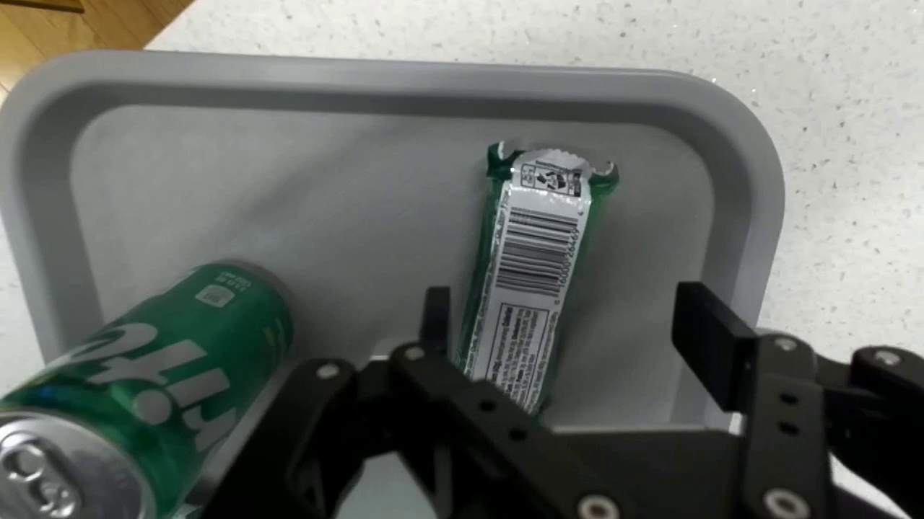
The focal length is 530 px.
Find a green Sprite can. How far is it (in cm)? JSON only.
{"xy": [117, 420], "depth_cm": 13.9}
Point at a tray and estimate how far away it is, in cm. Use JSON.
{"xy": [286, 163], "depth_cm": 21.3}
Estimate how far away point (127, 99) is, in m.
0.203
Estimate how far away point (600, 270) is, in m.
0.225
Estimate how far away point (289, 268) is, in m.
0.231
